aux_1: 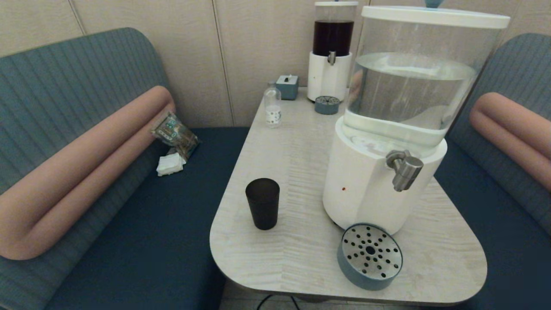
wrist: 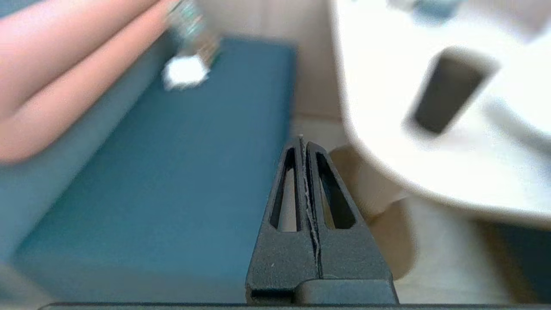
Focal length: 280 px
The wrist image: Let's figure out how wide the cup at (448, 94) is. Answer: ~6.2cm
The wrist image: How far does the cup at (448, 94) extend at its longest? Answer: ~11.6cm
